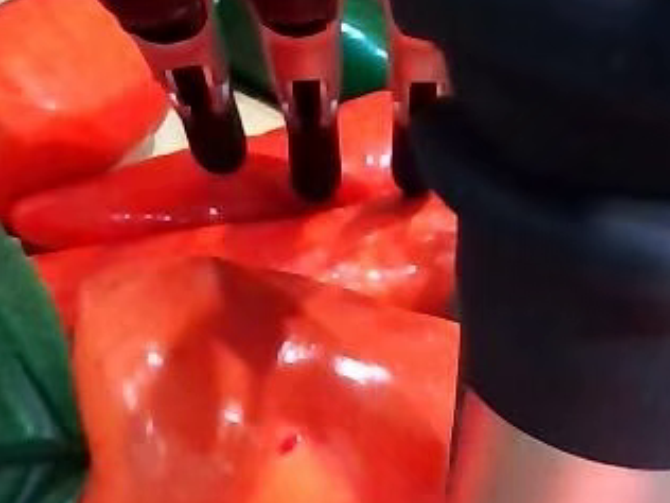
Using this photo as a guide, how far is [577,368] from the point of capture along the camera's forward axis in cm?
5.9

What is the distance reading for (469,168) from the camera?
0.058m

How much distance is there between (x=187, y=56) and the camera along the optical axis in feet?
0.412

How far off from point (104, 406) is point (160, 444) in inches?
0.42

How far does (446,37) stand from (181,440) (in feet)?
0.224

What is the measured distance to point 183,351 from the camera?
0.099 metres

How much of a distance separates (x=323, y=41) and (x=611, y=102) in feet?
0.286

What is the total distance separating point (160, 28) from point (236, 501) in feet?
0.260

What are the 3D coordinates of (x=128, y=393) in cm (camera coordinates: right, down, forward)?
(-3.1, 2.1, 9.6)

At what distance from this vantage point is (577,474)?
0.063 meters

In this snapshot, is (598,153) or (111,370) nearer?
(598,153)

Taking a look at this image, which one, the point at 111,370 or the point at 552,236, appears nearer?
the point at 552,236

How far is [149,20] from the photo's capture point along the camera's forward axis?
112mm

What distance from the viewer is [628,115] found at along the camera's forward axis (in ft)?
0.160

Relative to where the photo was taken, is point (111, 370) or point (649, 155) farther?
point (111, 370)

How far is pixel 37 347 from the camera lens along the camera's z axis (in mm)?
110

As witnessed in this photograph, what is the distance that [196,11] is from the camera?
114mm

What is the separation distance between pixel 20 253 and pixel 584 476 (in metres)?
0.104

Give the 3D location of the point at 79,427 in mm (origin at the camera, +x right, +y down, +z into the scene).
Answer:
(-41, 28, 103)

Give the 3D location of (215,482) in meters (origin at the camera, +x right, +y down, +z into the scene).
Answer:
(-0.018, 0.035, 0.094)

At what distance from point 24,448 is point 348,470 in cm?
5.2
